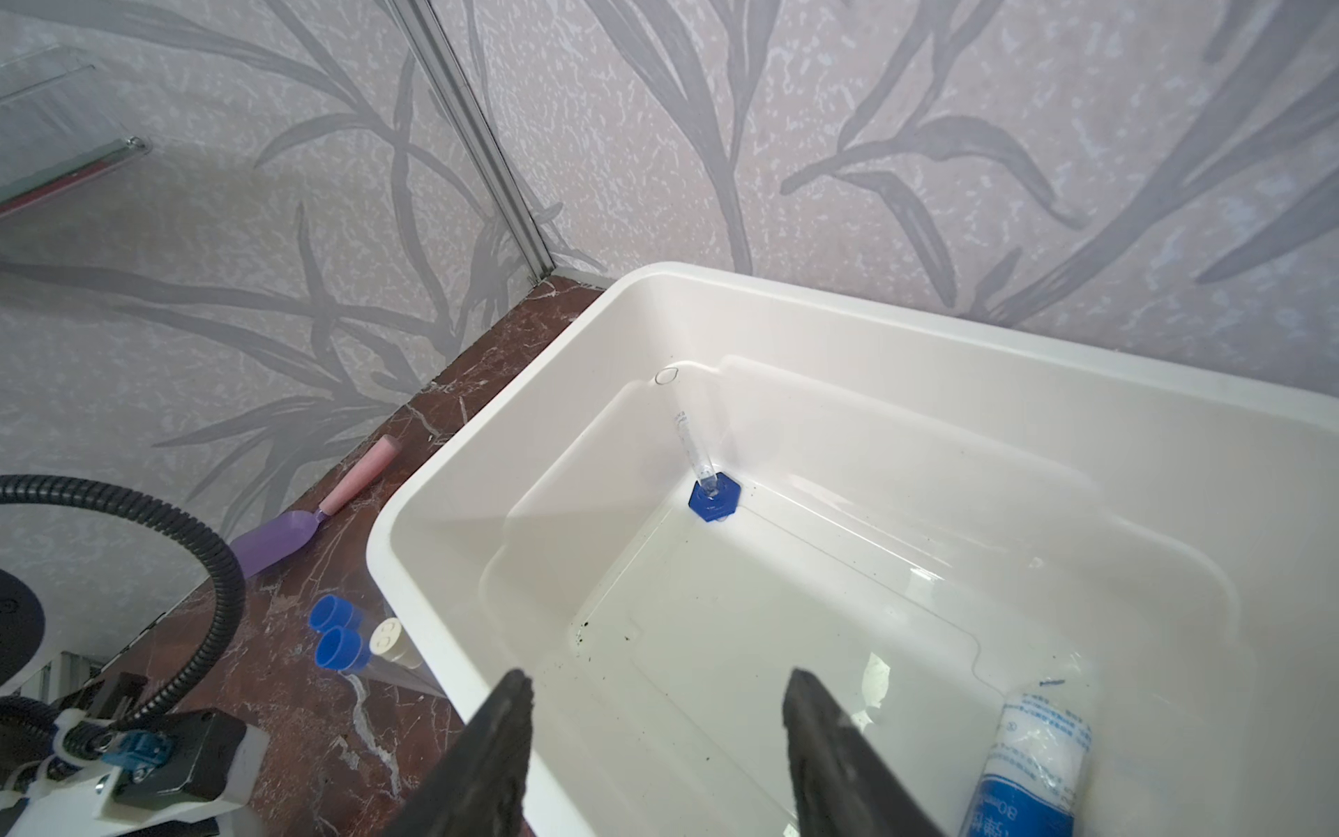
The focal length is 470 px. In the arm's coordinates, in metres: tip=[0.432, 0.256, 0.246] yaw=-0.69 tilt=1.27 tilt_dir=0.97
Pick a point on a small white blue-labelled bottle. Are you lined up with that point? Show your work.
Small white blue-labelled bottle: at (1036, 754)
Going straight down, the gripper lands at: (777, 834)
Gap right in the picture ≈ 0.127 m
Gap up in the picture ≈ 0.019 m
Picture right, in the arm's axes = (cos(yaw), sin(yaw)) = (cos(-0.69), sin(-0.69)) = (0.771, -0.637)
Picture up, in the arm's axes = (-sin(yaw), cos(yaw)) = (0.637, 0.771)
Move = gap right × picture right + gap up × picture up = 0.127 × (0.771, -0.637) + 0.019 × (0.637, 0.771) = (0.110, -0.066) m
Goal = tip + move = (0.432, 0.256) + (0.110, -0.066) = (0.542, 0.190) m
Distance to move = √(0.110² + (-0.066)²) = 0.128 m
Lined up (within 0.02 m)? 0.128 ≥ 0.02, so no
